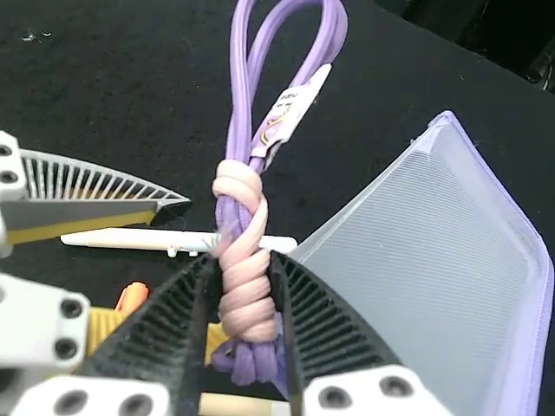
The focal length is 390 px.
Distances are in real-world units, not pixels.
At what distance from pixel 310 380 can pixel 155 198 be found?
0.119 meters

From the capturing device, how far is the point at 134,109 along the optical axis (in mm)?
307

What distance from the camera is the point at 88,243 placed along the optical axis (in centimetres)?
24.5

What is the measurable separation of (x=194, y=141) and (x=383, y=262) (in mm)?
161

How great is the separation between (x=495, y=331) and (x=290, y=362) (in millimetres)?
210

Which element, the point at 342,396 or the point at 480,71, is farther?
the point at 480,71

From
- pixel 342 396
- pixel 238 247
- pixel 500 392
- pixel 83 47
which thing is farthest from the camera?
pixel 83 47

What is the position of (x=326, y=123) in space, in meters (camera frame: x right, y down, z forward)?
(0.042, -0.063, 0.312)

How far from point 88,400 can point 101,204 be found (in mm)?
95

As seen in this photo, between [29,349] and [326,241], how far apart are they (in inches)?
7.64

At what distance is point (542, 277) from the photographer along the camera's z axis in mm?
263

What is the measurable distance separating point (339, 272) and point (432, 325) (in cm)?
6.5

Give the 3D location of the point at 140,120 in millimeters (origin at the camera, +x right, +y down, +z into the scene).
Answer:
(-101, -64, 302)

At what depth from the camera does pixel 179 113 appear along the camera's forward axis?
0.308 metres

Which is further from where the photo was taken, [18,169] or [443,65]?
[443,65]

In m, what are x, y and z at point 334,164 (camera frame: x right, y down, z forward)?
(0.046, -0.029, 0.292)

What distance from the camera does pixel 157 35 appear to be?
35.4 cm

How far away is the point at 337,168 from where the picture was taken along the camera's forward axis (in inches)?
11.43

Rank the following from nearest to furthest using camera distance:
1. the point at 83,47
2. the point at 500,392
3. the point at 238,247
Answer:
the point at 238,247, the point at 500,392, the point at 83,47

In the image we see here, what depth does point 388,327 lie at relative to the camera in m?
0.231

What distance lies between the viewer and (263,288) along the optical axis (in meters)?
0.119

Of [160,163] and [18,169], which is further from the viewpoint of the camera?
[160,163]

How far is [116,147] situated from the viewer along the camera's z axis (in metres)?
0.288
